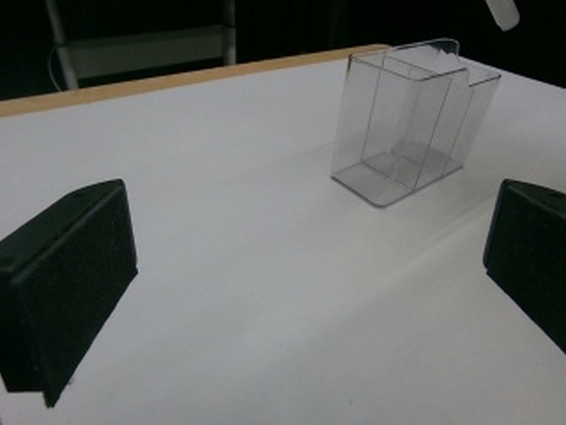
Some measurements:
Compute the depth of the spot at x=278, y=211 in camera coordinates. About 298 mm.
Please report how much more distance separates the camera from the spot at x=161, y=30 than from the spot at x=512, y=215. The spot at x=161, y=30 is 1737 mm farther back.
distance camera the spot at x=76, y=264 Maybe 68 mm.
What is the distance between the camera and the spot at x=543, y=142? Looks like 423 mm.
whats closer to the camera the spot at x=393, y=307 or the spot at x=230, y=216 The spot at x=393, y=307 is the nearer one.
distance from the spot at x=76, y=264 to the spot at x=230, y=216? About 222 mm apart.
